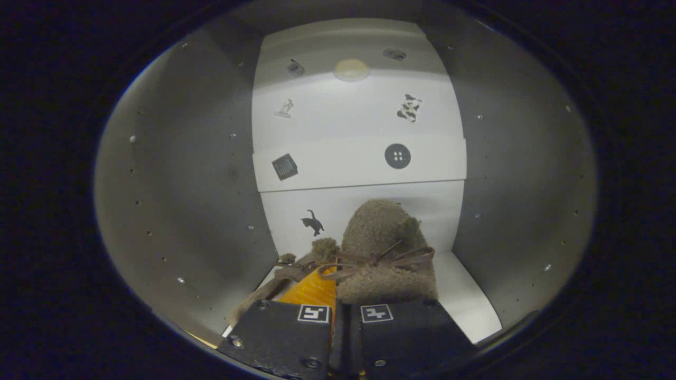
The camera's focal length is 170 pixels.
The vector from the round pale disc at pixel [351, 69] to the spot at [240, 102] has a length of 19 centimetres.
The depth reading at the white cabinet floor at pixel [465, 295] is 16 centimetres.
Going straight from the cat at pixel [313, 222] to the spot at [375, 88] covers 27 centimetres.
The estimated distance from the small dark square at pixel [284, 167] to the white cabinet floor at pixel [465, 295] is 36 centimetres.
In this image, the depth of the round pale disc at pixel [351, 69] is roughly 20 centimetres.
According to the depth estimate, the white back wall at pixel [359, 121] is 23 centimetres from the camera.
